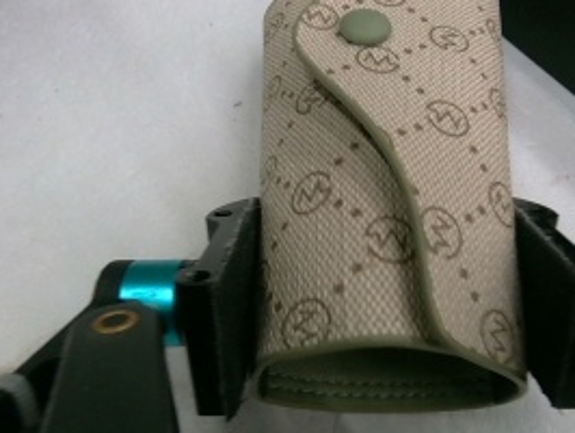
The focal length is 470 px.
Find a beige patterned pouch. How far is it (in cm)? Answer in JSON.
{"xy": [392, 325], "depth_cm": 7.2}
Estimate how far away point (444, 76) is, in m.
0.088
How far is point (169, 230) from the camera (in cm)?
11.6
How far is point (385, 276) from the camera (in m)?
0.074
